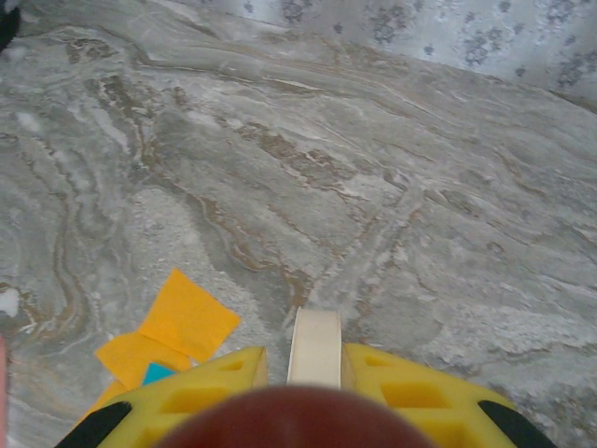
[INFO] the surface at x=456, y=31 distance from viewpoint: 43 cm
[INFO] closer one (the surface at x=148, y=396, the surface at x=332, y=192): The surface at x=148, y=396
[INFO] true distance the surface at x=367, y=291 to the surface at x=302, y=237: 7 cm
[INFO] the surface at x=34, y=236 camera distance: 27 cm
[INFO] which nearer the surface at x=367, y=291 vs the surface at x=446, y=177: The surface at x=367, y=291
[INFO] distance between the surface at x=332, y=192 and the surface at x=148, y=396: 27 cm
